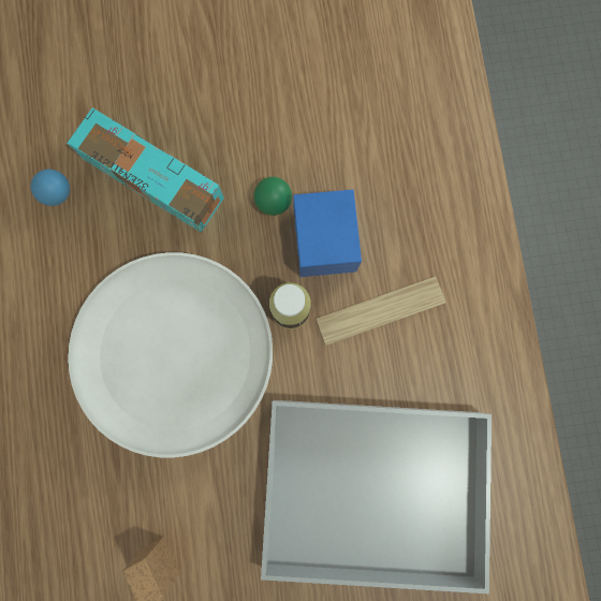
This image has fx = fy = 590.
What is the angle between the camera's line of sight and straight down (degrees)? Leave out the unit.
8
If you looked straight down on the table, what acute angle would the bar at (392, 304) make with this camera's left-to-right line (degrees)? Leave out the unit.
20
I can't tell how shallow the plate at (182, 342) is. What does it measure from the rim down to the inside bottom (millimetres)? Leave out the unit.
23
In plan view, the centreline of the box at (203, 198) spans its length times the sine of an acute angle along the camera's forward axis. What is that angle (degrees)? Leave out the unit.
32
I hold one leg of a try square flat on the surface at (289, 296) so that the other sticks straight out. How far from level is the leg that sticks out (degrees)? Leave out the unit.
90
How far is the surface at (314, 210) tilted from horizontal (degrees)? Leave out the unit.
0
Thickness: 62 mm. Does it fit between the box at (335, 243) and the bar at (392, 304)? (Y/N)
N.
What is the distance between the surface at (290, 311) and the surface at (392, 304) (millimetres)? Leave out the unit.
144
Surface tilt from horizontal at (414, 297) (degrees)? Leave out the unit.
0
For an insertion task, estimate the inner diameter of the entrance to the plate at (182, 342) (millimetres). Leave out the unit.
210
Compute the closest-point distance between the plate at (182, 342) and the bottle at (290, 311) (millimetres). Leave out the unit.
6
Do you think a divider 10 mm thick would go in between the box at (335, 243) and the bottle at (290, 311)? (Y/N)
Y.
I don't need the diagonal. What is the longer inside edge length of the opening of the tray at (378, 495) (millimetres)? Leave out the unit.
217
